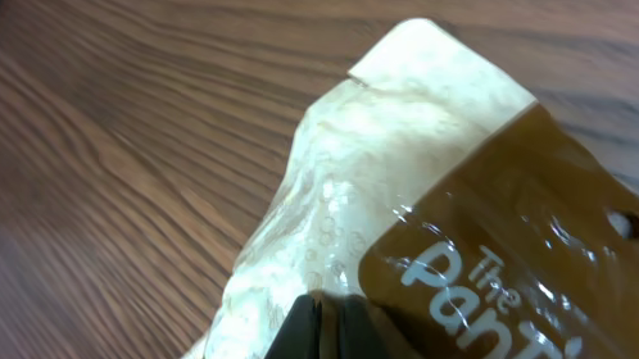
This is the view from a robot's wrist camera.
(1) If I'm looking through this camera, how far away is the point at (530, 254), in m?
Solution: 0.101
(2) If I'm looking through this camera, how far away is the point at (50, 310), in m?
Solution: 0.182
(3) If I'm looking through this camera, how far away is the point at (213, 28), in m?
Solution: 0.164
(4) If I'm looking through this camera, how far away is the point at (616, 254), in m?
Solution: 0.096
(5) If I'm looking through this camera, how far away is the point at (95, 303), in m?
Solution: 0.170
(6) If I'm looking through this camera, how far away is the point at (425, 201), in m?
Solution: 0.109
